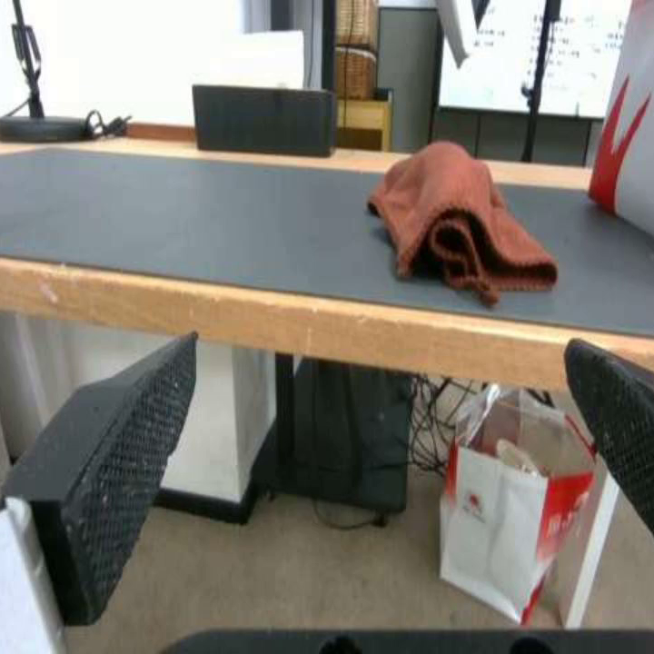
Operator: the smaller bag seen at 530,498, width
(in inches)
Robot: 11.1 in.
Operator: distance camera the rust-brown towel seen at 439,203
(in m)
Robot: 0.243 m.
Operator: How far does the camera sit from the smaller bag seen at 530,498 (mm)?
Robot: 908 mm.
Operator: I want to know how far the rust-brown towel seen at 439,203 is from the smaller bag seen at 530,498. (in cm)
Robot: 80.8 cm.
